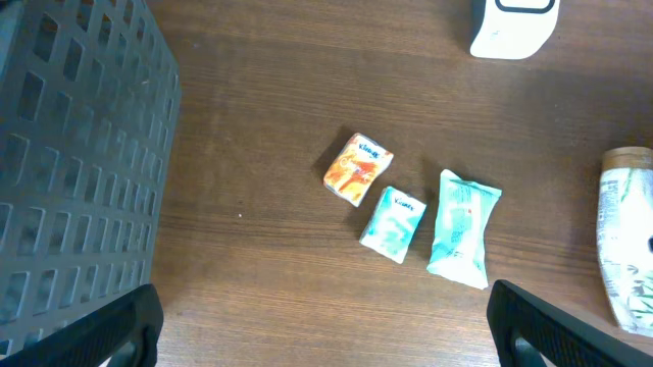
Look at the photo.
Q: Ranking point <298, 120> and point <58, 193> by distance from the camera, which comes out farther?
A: point <298, 120>
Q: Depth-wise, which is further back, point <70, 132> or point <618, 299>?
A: point <618, 299>
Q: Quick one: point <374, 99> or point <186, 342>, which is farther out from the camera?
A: point <374, 99>
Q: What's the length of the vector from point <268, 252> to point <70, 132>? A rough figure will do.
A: approximately 24 cm
